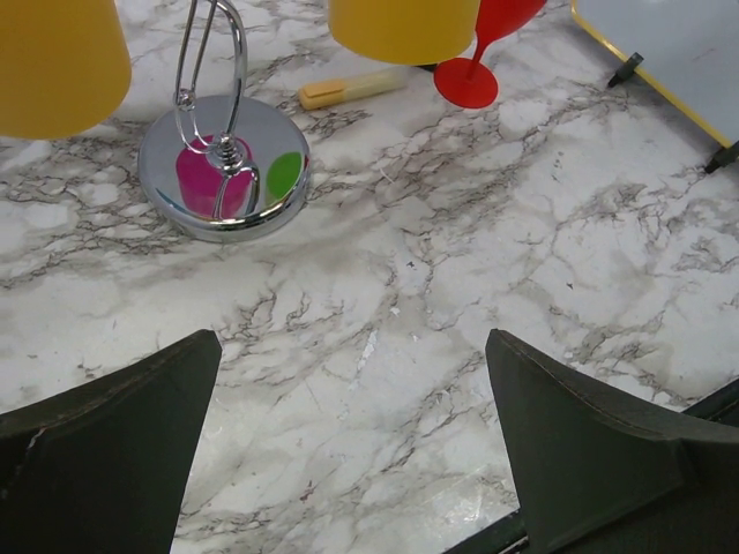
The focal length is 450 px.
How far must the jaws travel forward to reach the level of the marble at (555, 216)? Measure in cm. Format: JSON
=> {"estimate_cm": 25.9}
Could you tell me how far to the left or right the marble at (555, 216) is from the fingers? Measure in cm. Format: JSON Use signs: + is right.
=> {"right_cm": 19.0}
